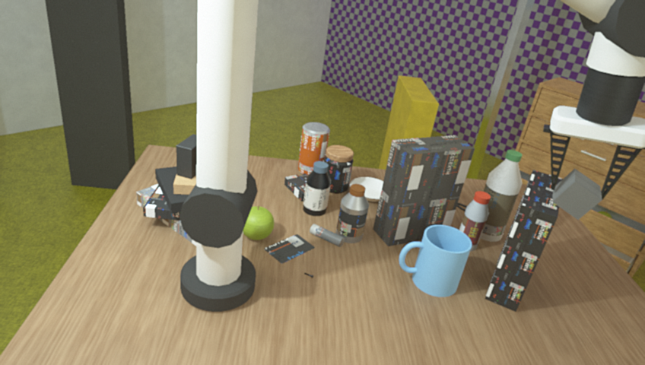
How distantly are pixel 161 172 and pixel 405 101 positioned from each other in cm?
161.6

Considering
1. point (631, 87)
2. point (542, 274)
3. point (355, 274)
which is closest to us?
point (631, 87)

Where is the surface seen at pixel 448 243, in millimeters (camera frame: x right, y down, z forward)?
(235, 114, 889)

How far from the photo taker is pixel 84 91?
2104mm

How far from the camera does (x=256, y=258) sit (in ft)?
2.885

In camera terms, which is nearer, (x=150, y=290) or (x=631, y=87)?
(x=631, y=87)

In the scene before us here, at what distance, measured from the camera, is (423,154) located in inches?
34.62

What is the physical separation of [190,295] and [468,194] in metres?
0.756

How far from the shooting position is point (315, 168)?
99.1 cm

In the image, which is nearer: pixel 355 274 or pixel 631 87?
pixel 631 87

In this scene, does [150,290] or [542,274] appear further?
[542,274]

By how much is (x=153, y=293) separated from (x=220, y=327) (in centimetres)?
13.3

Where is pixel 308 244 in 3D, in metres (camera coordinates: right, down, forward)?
(-0.028, 0.122, 0.937)

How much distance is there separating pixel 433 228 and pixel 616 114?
14.61 inches

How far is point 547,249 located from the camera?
1.036 m

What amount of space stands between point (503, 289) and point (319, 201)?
39.6cm

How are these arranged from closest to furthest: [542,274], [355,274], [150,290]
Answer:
1. [150,290]
2. [355,274]
3. [542,274]

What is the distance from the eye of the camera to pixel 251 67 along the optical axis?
609mm

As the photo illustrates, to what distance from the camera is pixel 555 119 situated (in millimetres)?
618

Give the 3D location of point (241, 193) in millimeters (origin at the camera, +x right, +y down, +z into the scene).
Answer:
(-118, 16, 694)

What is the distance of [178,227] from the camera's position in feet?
2.983

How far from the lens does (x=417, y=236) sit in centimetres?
98.9

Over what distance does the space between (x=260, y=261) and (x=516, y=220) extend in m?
0.450
